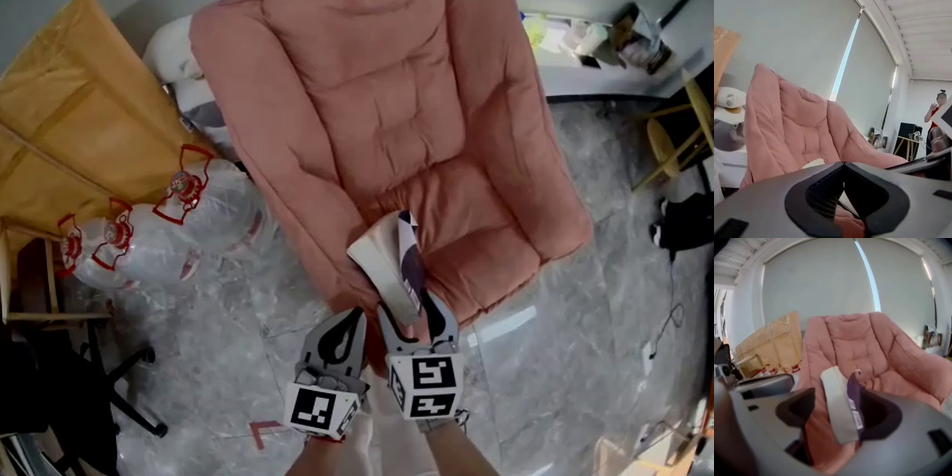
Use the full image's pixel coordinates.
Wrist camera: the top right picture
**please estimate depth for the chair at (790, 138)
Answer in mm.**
392mm

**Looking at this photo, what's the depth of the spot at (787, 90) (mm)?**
444mm

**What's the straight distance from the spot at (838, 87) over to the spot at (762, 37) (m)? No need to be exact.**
0.86m

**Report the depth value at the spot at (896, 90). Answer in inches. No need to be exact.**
85in

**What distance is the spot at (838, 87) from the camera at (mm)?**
1105mm

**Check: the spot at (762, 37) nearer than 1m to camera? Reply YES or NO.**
YES

